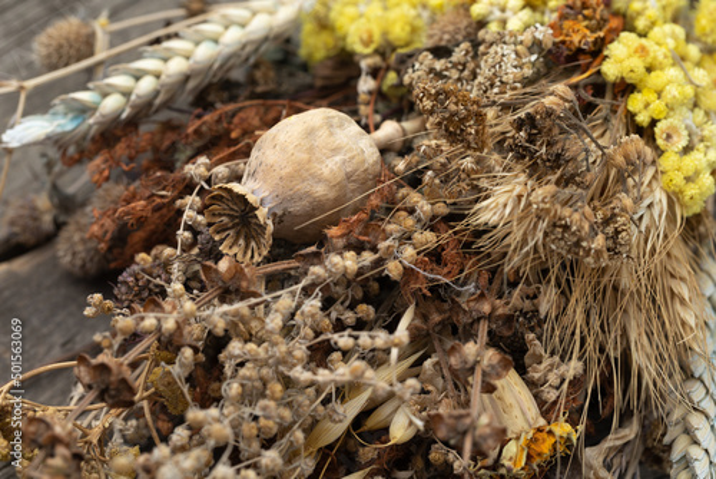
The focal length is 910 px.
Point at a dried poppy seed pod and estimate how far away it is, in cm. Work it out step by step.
Location: (295, 184)
Edges: (216, 240), (367, 134)
Apparent size = √((367 - 216)² + (240 - 134)²) = 184 px
True size ≈ 4.6 cm
Distance = focal length · true size / apparent size = 910 · 4.6 / 184 = 22.8 cm
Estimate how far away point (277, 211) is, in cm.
22.8
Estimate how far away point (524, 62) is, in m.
0.248
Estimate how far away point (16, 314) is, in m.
0.278
